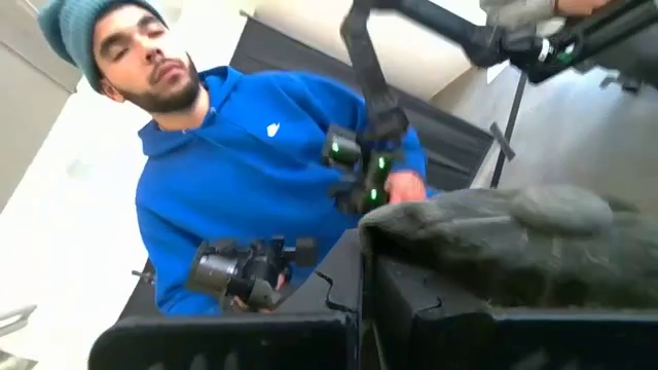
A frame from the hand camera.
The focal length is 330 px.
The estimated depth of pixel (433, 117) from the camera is 2.22 meters.
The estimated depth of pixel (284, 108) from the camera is 0.64 meters.
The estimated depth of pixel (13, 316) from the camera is 2.59 meters.
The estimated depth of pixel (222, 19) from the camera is 2.08 meters.
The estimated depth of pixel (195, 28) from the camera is 2.07 meters.
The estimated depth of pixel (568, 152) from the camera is 1.68 meters.
